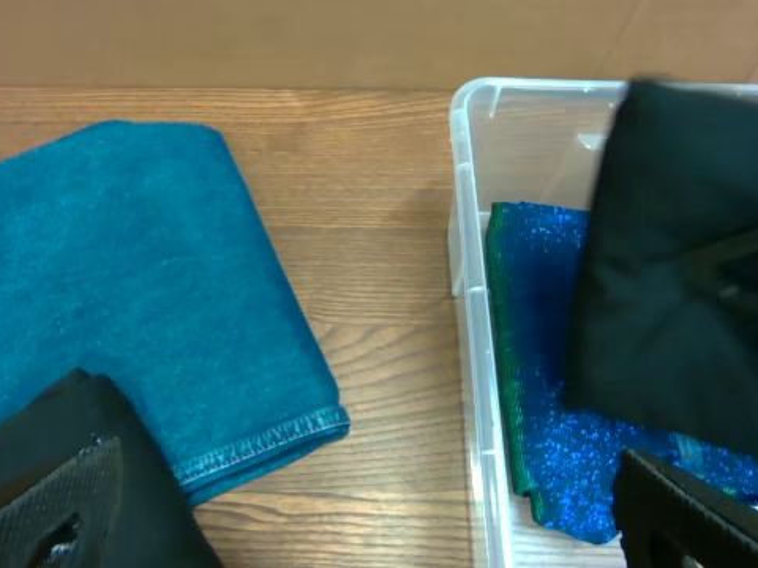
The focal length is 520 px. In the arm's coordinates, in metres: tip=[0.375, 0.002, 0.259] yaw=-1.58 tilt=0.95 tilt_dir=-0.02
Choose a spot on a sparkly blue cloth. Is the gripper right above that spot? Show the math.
Sparkly blue cloth: at (564, 442)
Spot straight below the gripper: (352, 533)
Offset right in the picture: about 0.132 m
Offset up in the picture: about 0.051 m
Picture right, in the arm's axes = (cos(yaw), sin(yaw)) = (cos(-1.58), sin(-1.58)) = (-0.009, -1.000)
Picture up, in the arm's axes = (-sin(yaw), cos(yaw)) = (1.000, -0.009)
Move = offset right * picture right + offset up * picture up = 0.132 * (-0.009, -1.000) + 0.051 * (1.000, -0.009) = (0.050, -0.132) m
Goal = tip + move = (0.375, 0.002) + (0.050, -0.132) = (0.425, -0.130) m
Length of the move = sqrt(0.050^2 + (-0.132)^2) = 0.141 m
Lined up (within 0.02 m)? 0.141 >= 0.02, so no
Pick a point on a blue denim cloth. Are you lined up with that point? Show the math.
Blue denim cloth: at (105, 270)
Spot straight below the gripper: (352, 533)
Offset right in the picture: about -0.175 m
Offset up in the picture: about 0.159 m
Picture right, in the arm's axes = (cos(yaw), sin(yaw)) = (cos(-1.58), sin(-1.58)) = (-0.009, -1.000)
Picture up, in the arm's axes = (-sin(yaw), cos(yaw)) = (1.000, -0.009)
Move = offset right * picture right + offset up * picture up = -0.175 * (-0.009, -1.000) + 0.159 * (1.000, -0.009) = (0.161, 0.174) m
Goal = tip + move = (0.375, 0.002) + (0.161, 0.174) = (0.536, 0.176) m
Length of the move = sqrt(0.161^2 + 0.174^2) = 0.237 m
Lined up (within 0.02 m)? 0.237 >= 0.02, so no
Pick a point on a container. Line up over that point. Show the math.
Container: at (529, 123)
Spot straight below the gripper: (352, 533)
Offset right in the picture: about 0.115 m
Offset up in the picture: about 0.249 m
Picture right, in the arm's axes = (cos(yaw), sin(yaw)) = (cos(-1.58), sin(-1.58)) = (-0.009, -1.000)
Picture up, in the arm's axes = (-sin(yaw), cos(yaw)) = (1.000, -0.009)
Move = offset right * picture right + offset up * picture up = 0.115 * (-0.009, -1.000) + 0.249 * (1.000, -0.009) = (0.248, -0.117) m
Goal = tip + move = (0.375, 0.002) + (0.248, -0.117) = (0.623, -0.115) m
Length of the move = sqrt(0.248^2 + (-0.117)^2) = 0.274 m
Lined up before moving (within 0.02 m)? 0.274 >= 0.02, so no
